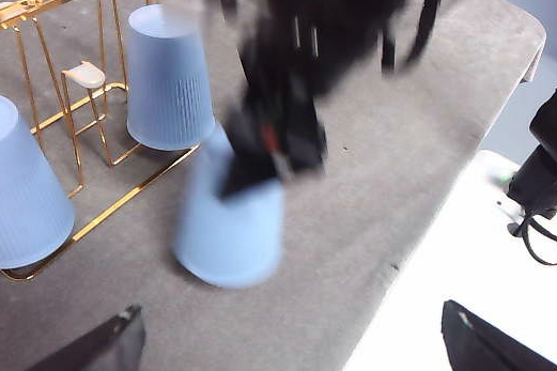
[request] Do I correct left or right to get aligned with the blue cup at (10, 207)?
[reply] left
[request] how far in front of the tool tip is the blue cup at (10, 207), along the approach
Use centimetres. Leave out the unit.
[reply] 20.1
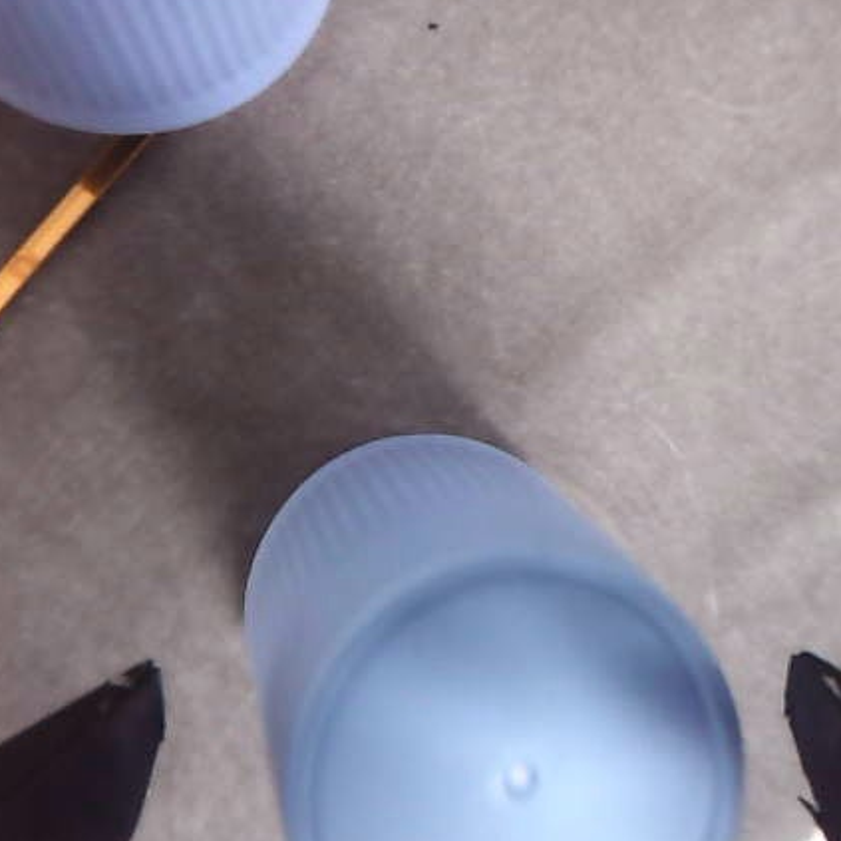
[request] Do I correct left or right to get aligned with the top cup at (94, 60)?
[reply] left
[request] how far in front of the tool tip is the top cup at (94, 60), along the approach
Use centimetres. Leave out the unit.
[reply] 6.9
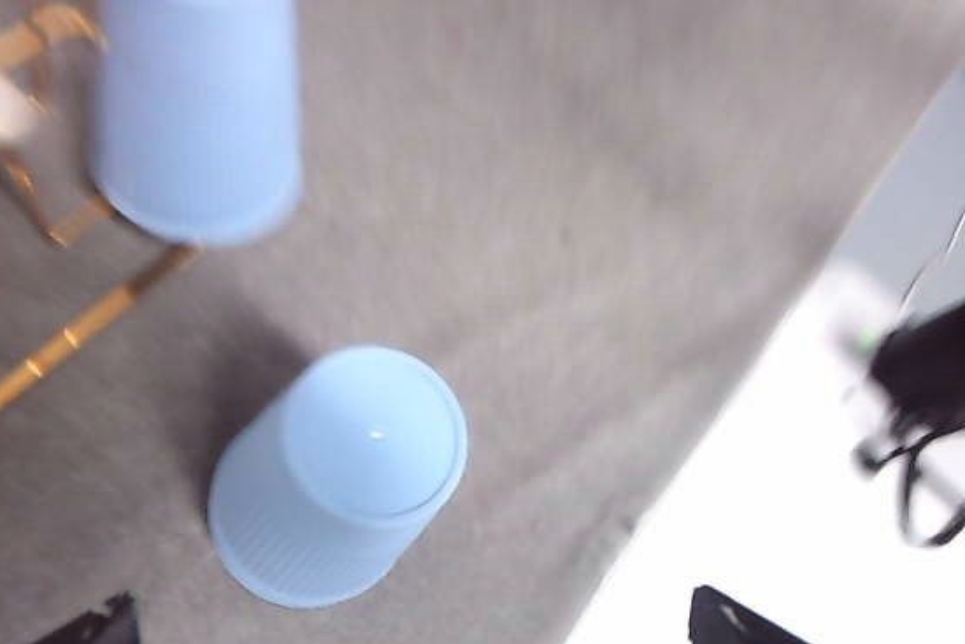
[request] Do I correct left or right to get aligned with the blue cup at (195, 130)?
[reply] left
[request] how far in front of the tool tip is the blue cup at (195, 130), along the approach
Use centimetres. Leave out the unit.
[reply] 19.7
